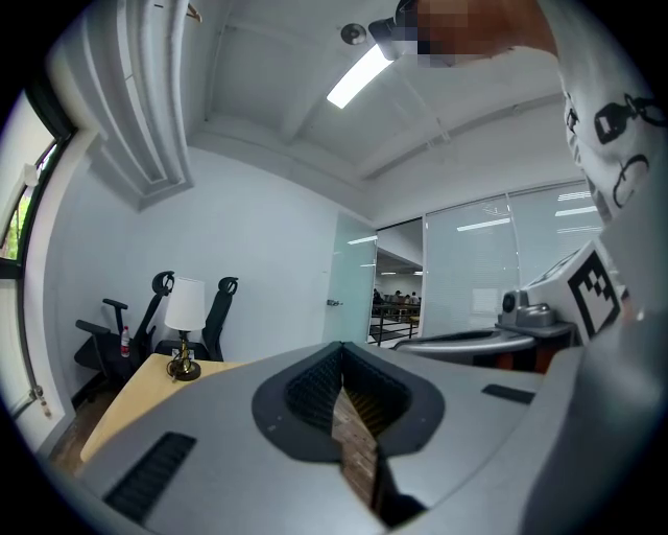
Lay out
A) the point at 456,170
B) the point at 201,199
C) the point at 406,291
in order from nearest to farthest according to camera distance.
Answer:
the point at 201,199
the point at 456,170
the point at 406,291

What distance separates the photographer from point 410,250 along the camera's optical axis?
11.658 feet

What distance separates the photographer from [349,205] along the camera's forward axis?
101.00 inches

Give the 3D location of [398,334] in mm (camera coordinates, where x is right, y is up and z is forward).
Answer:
(1557, -1740, 3694)

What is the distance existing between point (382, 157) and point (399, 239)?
172.1 centimetres

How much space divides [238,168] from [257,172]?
23.3 centimetres

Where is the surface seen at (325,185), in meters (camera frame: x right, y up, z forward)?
(-0.188, 1.284, 2.325)

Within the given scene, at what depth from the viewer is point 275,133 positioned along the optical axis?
185.5cm

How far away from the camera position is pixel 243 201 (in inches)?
61.16

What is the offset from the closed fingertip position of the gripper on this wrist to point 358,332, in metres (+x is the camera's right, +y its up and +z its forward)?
(0.324, -0.970, 2.213)

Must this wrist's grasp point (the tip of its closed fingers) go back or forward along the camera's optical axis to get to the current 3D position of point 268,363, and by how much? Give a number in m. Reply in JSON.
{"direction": "back", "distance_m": 0.036}

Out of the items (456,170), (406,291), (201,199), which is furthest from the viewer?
(406,291)

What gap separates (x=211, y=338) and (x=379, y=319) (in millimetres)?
3152

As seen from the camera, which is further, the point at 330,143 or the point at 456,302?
the point at 330,143

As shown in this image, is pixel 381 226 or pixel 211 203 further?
pixel 381 226

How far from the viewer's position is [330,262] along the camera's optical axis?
2143 mm

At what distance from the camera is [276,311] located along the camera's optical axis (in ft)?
5.528

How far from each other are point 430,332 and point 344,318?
1148 millimetres

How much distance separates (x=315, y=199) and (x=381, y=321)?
274.8 cm

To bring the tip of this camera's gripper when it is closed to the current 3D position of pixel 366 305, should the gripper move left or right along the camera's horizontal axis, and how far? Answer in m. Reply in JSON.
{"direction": "right", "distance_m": 0.469}

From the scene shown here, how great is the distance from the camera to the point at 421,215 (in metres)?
2.001

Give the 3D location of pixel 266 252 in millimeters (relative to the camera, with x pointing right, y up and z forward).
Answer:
(-788, 161, 1678)

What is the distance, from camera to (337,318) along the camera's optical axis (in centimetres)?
213.7

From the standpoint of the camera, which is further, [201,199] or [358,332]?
[358,332]

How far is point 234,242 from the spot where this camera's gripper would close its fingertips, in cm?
177.8

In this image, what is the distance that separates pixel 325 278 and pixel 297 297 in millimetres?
444

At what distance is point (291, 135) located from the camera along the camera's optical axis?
6.081ft
